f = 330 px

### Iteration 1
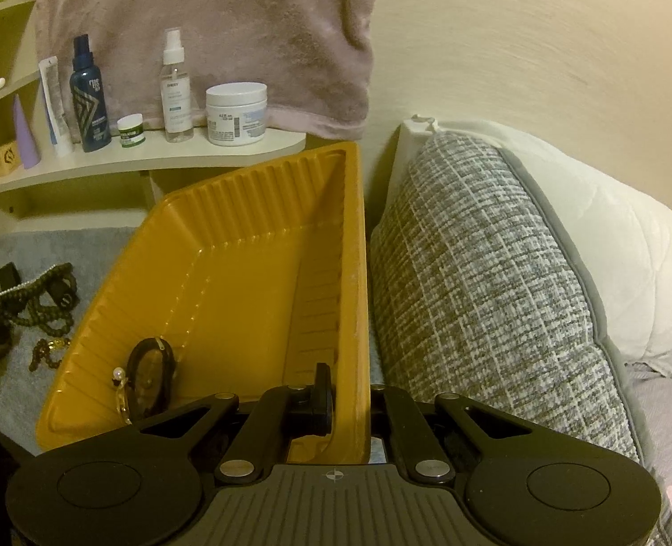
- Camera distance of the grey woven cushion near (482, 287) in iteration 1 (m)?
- Roughly 0.187 metres

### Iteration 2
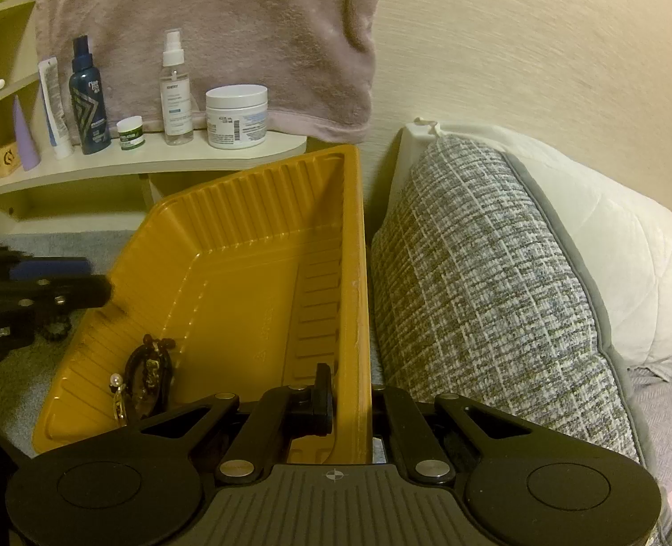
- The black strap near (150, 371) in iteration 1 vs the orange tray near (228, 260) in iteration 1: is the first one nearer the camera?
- Yes

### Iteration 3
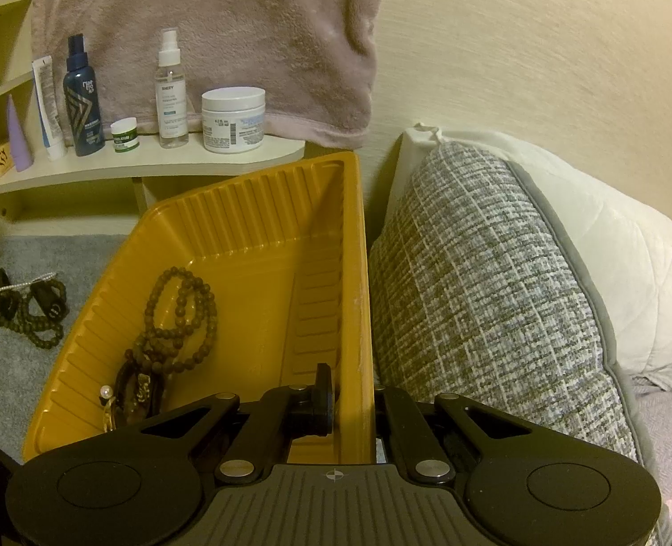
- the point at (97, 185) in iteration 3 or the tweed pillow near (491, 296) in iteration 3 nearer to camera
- The tweed pillow near (491, 296) in iteration 3
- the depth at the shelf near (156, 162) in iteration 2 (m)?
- Roughly 0.279 metres
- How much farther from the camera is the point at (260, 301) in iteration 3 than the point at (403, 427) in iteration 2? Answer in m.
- 0.175 metres
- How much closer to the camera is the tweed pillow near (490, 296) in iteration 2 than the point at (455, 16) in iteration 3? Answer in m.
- 0.097 metres
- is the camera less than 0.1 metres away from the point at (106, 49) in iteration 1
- No
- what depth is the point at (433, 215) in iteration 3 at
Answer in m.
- Roughly 0.226 metres
